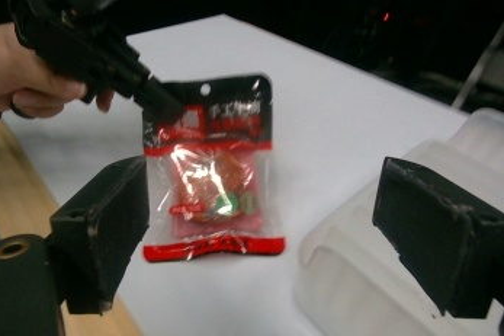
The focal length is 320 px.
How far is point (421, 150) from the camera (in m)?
0.292
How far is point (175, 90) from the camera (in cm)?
26.7
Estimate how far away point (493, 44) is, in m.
1.324
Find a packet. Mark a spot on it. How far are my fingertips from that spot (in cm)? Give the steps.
Where the fingertips would meet: at (255, 179), depth ~ 11.2 cm
Packet: at (206, 152), depth ~ 27.7 cm
Ahead = object depth - fingertip depth = 27.7 - 11.2 = 16.5 cm
Right of the fingertips ~ -2.9 cm
Down from the fingertips ~ -1.5 cm
Total distance = sqrt(ahead**2 + right**2 + down**2) = sqrt(16.5**2 + (-2.9)**2 + (-1.5)**2) = 16.8 cm
